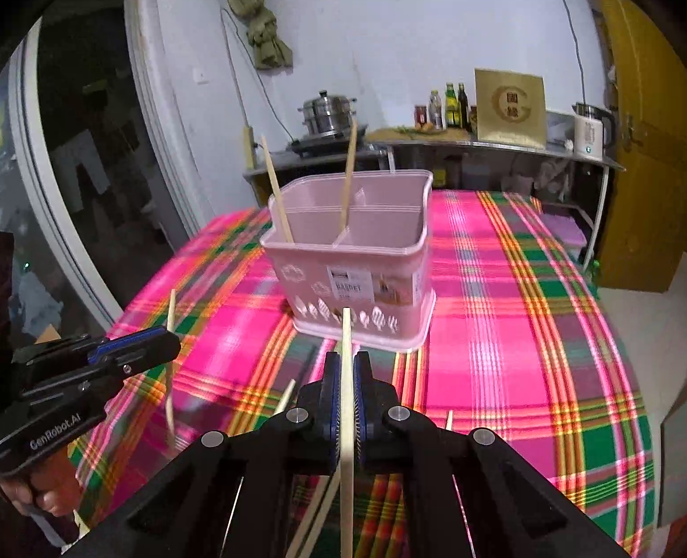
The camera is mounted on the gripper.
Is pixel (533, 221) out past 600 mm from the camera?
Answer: no
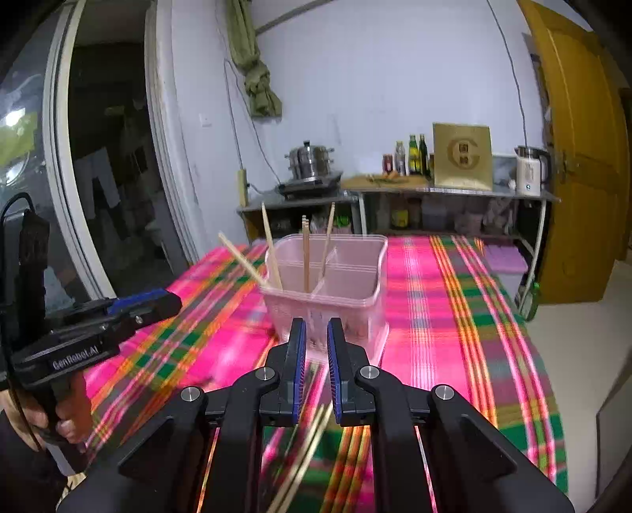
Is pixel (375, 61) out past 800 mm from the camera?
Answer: yes
